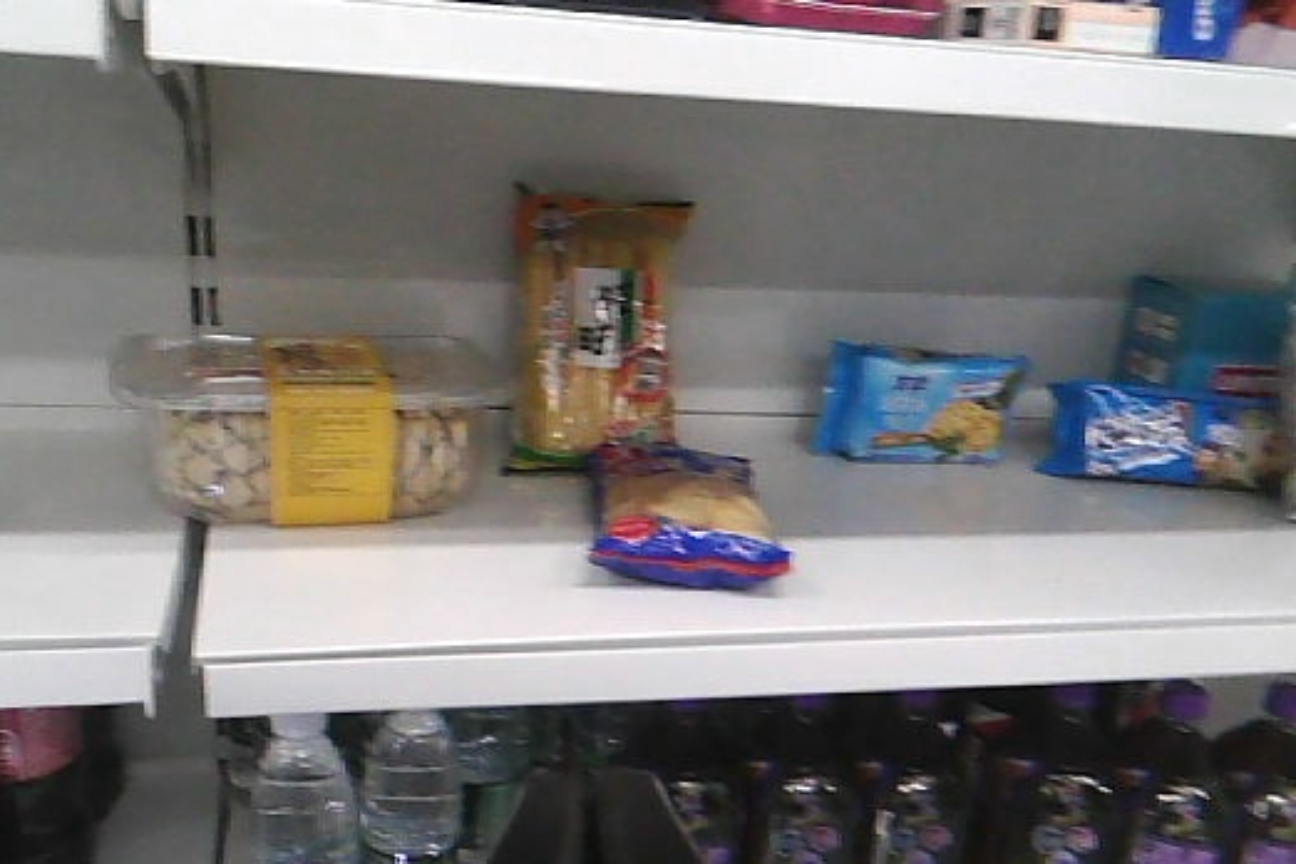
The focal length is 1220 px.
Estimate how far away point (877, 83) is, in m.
0.561
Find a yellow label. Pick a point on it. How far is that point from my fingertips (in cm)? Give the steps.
Where the fingertips would meet: at (587, 858), depth ≈ 12.0 cm
Yellow label: at (331, 396), depth ≈ 70.9 cm
Forward = object depth - fingertip depth = 70.9 - 12.0 = 58.9 cm
Right of the fingertips ≈ -14.7 cm
Down from the fingertips ≈ -12.1 cm
Total distance = sqrt(forward^2 + right^2 + down^2) = sqrt(58.9^2 + (-14.7)^2 + (-12.1)^2) = 61.9 cm
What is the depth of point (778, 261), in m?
0.961
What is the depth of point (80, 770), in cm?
85.5
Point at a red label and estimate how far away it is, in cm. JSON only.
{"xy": [33, 743], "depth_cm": 81.0}
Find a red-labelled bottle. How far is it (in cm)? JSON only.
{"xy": [1279, 788], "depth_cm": 84.9}
